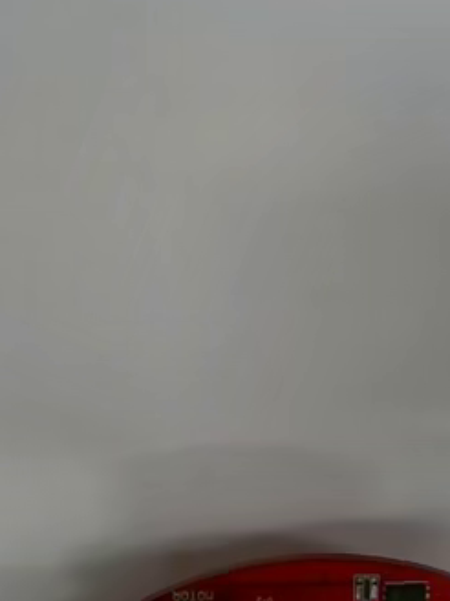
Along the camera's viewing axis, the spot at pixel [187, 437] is 0.11 m out.
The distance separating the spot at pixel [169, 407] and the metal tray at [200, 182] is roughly 0.04 m.
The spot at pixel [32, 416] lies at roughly 0.11 m from the camera.
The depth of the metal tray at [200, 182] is 0.10 m.
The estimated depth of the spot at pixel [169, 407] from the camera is 0.11 m.
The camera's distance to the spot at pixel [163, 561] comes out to 0.12 m.
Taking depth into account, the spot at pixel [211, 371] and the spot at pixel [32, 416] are 0.03 m apart.
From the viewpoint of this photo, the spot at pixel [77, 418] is 0.11 m away.
